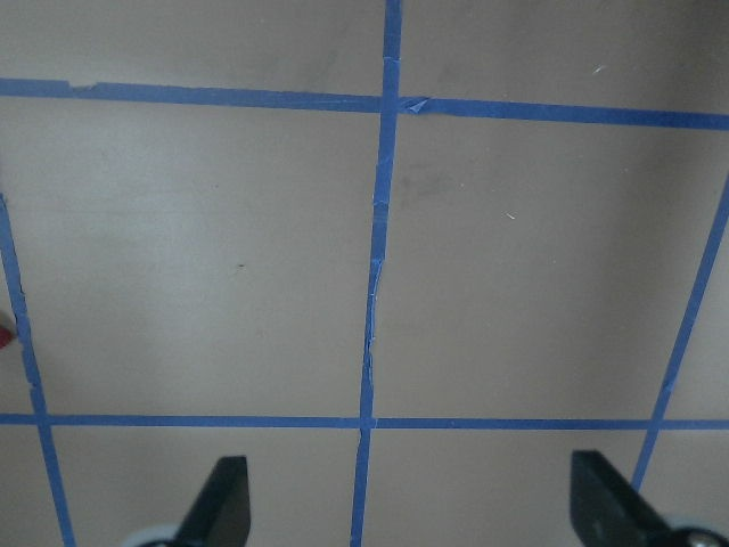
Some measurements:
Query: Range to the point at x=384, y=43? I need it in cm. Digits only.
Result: 30.8
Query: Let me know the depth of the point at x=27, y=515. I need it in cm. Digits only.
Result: 42.7
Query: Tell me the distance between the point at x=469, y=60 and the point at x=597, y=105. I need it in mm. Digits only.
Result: 86
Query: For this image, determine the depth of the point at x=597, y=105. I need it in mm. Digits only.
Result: 329
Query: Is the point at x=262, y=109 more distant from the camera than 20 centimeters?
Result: Yes
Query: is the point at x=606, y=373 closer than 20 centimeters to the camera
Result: No
